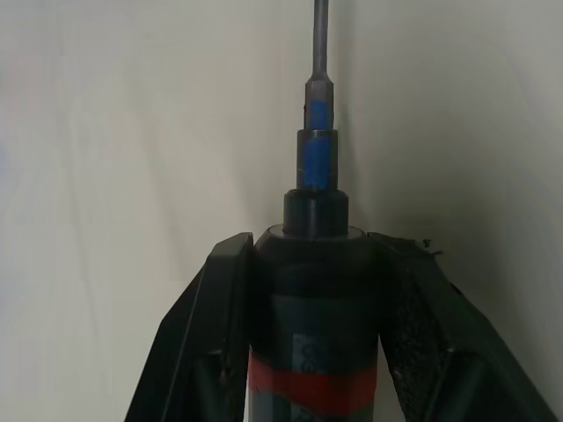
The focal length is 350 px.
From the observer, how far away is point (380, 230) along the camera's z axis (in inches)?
3.52

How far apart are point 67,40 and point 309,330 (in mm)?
222

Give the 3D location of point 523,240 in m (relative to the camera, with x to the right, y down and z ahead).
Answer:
(0.057, 0.007, 0.080)

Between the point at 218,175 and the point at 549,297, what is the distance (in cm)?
10.7

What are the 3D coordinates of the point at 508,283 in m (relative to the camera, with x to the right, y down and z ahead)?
(0.054, 0.017, 0.080)

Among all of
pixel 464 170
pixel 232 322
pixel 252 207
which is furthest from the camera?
pixel 252 207

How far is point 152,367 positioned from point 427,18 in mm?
103

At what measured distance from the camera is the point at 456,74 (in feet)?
0.28

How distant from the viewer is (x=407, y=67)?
0.09 metres

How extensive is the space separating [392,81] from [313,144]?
0.03 metres

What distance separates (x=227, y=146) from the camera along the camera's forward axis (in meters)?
0.13

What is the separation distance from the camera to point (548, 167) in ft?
0.26

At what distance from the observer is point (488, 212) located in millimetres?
83

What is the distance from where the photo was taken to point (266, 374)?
0.08 meters

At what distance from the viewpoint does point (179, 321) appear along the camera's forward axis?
0.07 metres

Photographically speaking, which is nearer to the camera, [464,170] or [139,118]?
[464,170]

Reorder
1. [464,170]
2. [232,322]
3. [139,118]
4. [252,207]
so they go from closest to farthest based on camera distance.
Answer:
[232,322] → [464,170] → [252,207] → [139,118]

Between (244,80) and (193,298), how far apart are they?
0.08 meters

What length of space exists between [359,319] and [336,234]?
0.02 metres

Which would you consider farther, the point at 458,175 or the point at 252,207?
the point at 252,207

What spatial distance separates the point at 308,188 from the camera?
0.284 ft

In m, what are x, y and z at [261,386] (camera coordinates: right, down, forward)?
(-0.004, 0.041, 0.080)

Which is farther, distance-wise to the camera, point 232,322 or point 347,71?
point 347,71
